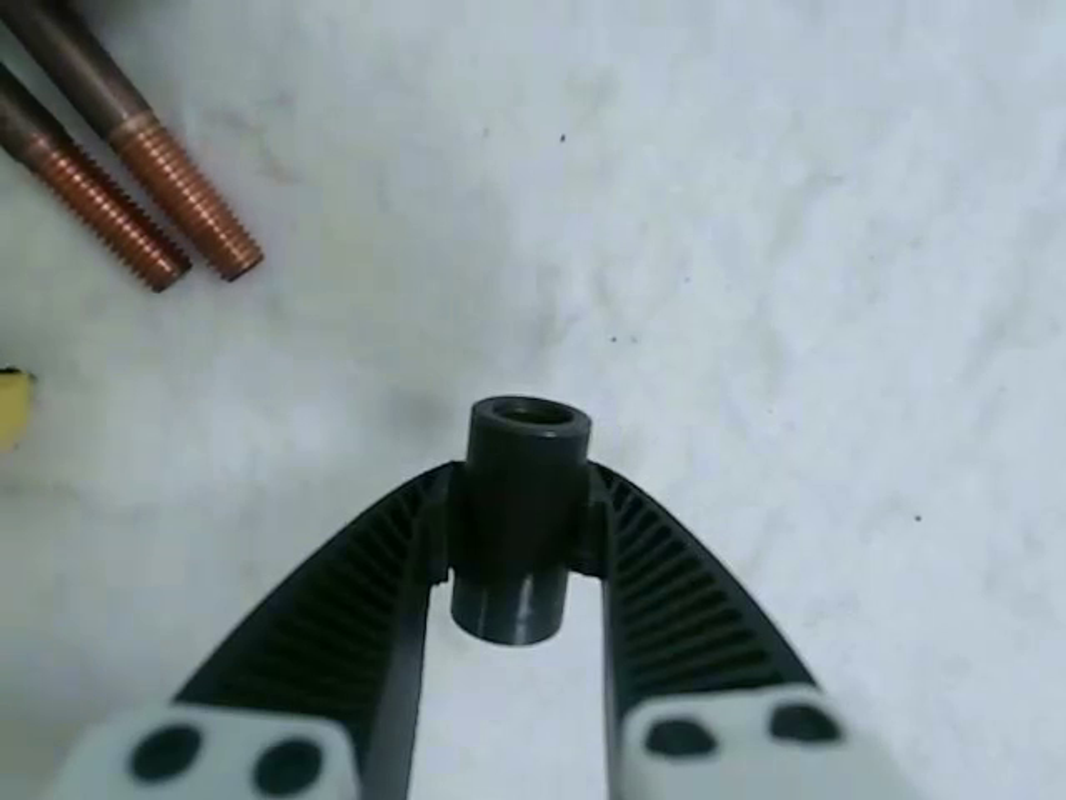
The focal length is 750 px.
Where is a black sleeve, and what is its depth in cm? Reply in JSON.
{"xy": [528, 437], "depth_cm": 11.6}
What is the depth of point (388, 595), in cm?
9.9
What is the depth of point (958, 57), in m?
0.137
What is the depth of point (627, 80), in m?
0.136
